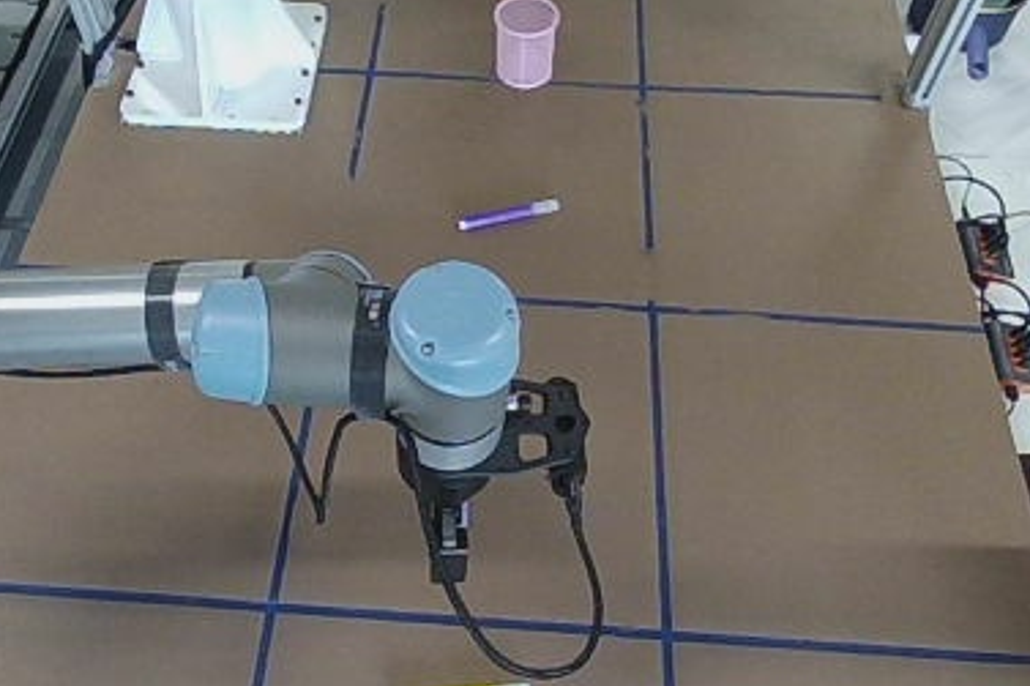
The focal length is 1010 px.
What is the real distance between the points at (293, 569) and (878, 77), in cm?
108.5
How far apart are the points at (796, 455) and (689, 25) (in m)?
0.74
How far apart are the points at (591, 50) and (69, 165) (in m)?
0.77
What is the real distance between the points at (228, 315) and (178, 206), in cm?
79.9
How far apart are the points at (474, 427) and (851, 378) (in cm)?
70.9
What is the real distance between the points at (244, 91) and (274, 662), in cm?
81.5
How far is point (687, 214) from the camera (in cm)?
133.0
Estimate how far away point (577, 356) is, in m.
1.20
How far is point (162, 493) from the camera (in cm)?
109.5
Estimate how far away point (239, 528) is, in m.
1.08
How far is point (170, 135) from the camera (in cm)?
140.8
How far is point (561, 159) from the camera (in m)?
1.39
